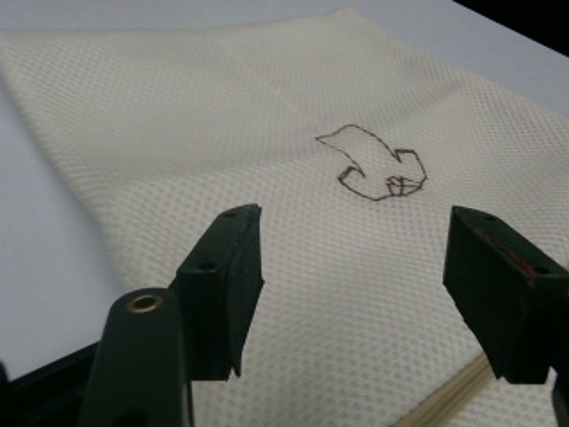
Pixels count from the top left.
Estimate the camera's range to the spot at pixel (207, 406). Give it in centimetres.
13 cm
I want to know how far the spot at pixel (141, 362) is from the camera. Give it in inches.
2 in
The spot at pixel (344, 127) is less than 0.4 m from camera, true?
yes
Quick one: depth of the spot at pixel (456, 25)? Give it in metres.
0.42 m
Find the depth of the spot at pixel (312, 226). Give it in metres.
0.19 m
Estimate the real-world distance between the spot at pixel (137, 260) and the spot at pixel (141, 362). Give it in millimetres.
114 mm
